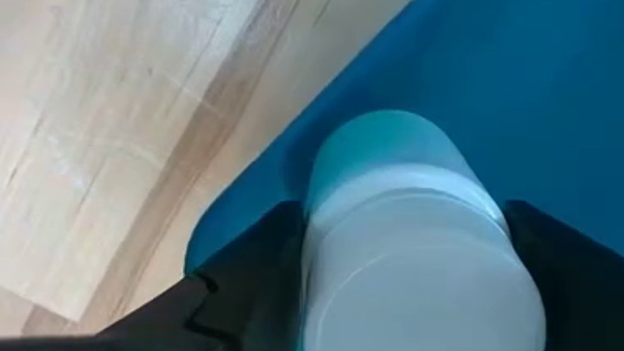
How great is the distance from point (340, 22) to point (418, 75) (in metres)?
0.027

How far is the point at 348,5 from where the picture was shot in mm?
149

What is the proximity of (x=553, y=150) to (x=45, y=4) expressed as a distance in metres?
0.150

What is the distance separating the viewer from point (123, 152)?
0.526 feet

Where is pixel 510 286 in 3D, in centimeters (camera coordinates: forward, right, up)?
(7.4, 2.8, -1.6)

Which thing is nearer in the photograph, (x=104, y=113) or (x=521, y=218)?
(x=521, y=218)

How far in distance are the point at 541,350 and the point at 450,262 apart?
22 mm

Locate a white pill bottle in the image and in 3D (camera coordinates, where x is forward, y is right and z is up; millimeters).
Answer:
(406,291), at (74, 13, -16)

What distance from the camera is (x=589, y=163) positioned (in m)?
0.159

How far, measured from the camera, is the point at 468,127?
0.157 m

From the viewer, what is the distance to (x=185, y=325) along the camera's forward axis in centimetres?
6.4

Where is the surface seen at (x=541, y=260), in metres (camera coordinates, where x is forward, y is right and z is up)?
(0.081, 0.035, -0.013)

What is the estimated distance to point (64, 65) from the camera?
0.154 m

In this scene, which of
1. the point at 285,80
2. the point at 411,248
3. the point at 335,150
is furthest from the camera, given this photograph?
the point at 285,80

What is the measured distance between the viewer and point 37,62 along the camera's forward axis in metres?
0.154

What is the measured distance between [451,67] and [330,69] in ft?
0.115

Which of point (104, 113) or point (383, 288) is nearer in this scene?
point (383, 288)

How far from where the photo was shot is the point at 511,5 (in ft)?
0.483
